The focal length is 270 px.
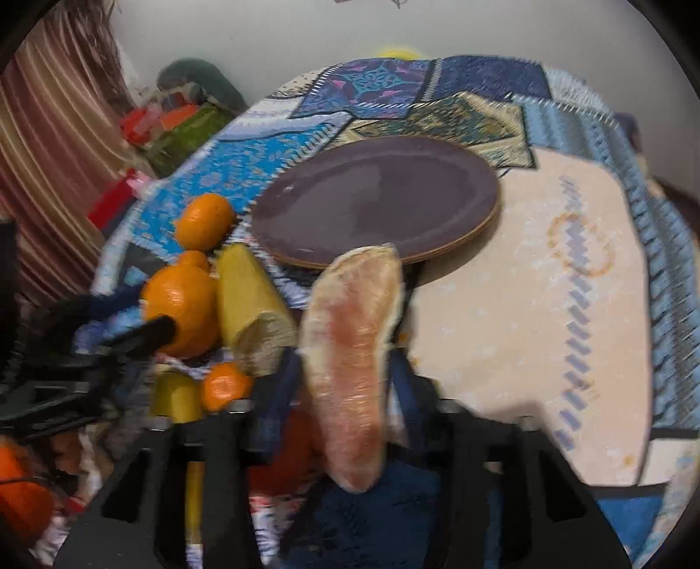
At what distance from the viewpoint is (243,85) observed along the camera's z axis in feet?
3.67

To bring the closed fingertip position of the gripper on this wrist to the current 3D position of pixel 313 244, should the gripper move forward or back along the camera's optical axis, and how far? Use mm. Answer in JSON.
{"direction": "forward", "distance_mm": 41}

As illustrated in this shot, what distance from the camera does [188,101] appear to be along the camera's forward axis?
3.420ft

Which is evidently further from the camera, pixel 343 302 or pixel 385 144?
pixel 385 144

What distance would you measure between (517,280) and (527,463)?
10.9 cm

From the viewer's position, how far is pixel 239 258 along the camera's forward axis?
0.17 m

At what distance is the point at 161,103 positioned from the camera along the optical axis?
0.96 m

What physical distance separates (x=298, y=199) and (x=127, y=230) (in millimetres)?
302

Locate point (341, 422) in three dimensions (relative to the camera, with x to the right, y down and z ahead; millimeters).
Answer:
(0, 52, 98)

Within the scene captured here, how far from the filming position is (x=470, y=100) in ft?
0.85

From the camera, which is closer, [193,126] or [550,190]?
[550,190]

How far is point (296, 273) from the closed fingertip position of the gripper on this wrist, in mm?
78

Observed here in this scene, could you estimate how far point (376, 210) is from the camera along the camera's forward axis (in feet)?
0.63

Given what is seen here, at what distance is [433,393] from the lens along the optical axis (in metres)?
0.08

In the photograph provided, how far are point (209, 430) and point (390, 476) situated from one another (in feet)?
0.27

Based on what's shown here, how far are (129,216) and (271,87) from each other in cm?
126.5

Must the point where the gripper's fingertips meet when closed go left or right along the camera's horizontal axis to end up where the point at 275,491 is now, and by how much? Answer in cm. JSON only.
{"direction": "left", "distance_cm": 3.0}

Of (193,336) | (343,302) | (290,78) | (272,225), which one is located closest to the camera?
(343,302)

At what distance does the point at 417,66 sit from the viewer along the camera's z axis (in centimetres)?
36.3

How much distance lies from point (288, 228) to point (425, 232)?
97mm

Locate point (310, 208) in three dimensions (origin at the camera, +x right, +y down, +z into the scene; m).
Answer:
(-0.025, -0.067, 0.211)

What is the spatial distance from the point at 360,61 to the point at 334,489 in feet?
2.12

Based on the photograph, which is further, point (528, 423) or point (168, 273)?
point (168, 273)

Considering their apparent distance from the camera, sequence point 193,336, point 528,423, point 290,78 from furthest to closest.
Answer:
point 290,78 > point 193,336 > point 528,423

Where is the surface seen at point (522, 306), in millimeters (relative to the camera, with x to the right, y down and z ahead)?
(97, 8, 122)

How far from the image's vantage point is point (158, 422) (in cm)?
6.5

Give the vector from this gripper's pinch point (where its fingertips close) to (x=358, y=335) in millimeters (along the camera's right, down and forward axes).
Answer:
(6, -18, -20)
